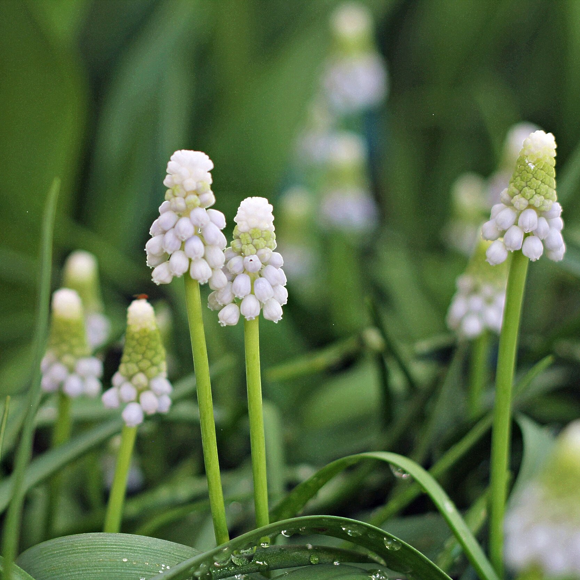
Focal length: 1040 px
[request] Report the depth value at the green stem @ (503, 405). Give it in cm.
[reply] 28.4 centimetres
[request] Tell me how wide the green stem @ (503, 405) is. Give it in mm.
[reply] 4 millimetres
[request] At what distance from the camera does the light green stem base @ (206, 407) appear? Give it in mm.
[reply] 263 millimetres
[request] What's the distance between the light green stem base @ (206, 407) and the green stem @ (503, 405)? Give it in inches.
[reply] 3.2 inches
